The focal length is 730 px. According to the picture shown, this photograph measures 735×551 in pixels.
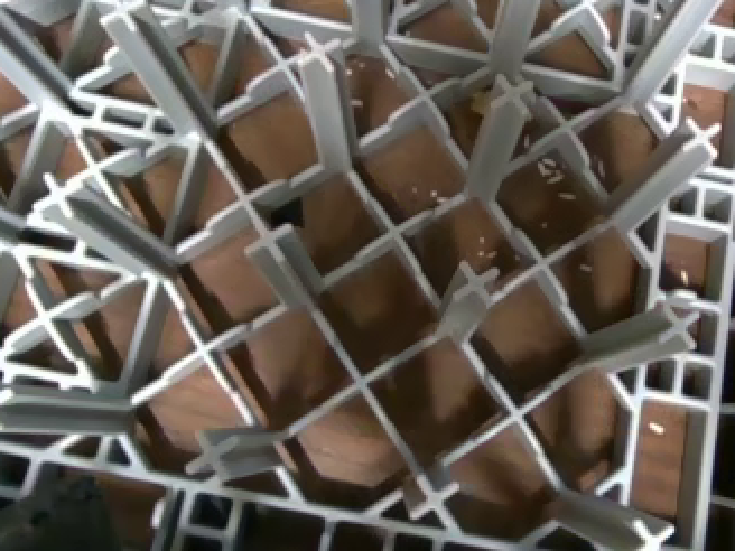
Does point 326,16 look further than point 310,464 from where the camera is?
Yes

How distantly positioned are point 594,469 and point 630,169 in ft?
0.38

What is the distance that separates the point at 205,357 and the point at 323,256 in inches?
2.19

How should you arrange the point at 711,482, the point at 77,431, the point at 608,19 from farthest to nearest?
1. the point at 608,19
2. the point at 711,482
3. the point at 77,431

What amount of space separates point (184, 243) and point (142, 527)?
97mm

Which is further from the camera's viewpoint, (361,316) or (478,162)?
(361,316)

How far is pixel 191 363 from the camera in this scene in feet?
0.83

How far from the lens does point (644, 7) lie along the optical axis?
0.28 meters

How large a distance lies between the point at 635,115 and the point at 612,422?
121 millimetres

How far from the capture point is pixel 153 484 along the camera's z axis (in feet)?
0.84

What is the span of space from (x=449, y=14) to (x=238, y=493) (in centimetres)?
19.6

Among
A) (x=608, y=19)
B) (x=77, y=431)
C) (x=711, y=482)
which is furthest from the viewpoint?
(x=608, y=19)

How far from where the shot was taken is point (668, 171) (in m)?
0.20

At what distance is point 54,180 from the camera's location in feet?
0.91

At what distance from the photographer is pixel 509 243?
0.27 metres

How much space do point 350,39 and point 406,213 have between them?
0.233 ft

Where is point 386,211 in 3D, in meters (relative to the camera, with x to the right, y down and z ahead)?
(0.008, -0.024, 0.278)

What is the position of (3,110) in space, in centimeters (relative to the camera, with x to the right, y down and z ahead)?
(-13.7, -6.3, 29.2)

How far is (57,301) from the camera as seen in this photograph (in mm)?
270

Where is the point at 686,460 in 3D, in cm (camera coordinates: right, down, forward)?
(11.6, 6.7, 25.4)

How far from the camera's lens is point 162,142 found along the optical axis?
27.3 cm

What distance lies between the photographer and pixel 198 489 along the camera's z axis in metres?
0.25
